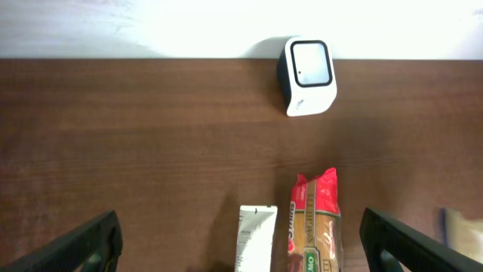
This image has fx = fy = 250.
Can you tell me the distance from the gripper's fingers to the packet located at (314, 227)? Roughly is fine. Answer in a sentence. The packet located at (314, 227) sits 288 millimeters from the gripper's fingertips.
The white tube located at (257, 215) or the white barcode scanner: which one is nearer the fingertips? Answer in a sentence. Comparing distances from the fingertips to the white tube and to the white barcode scanner, the shorter one belongs to the white tube.
